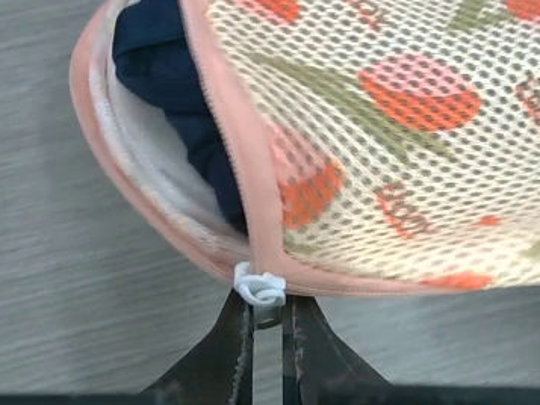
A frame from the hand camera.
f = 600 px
[INFO] pixel 274,201 depth (from camera): 13.1 cm
[INFO] pixel 510,319 observed depth: 22.4 cm
[INFO] deeper of pixel 233,316 and pixel 188,103: pixel 188,103
[INFO] pixel 194,171 camera distance: 16.6 cm
[INFO] more remote of pixel 401,200 and pixel 64,222: pixel 64,222
